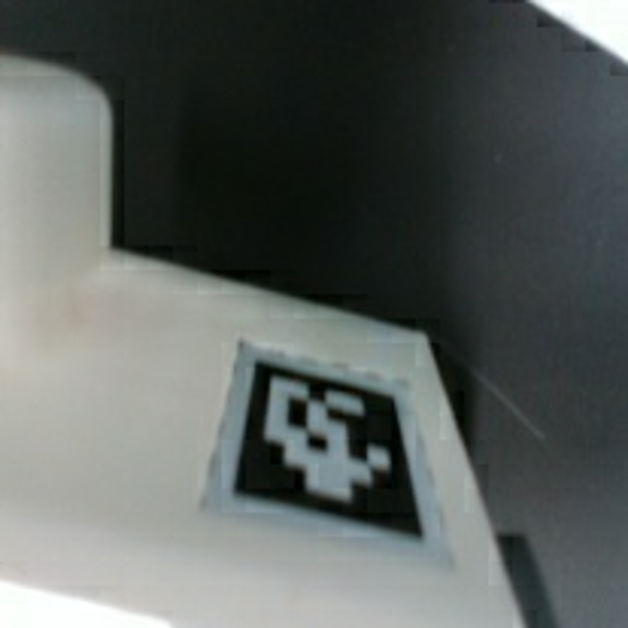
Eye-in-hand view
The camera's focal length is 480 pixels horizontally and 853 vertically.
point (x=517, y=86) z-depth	7.8 centimetres
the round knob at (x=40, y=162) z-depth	5.3 centimetres
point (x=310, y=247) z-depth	8.3 centimetres
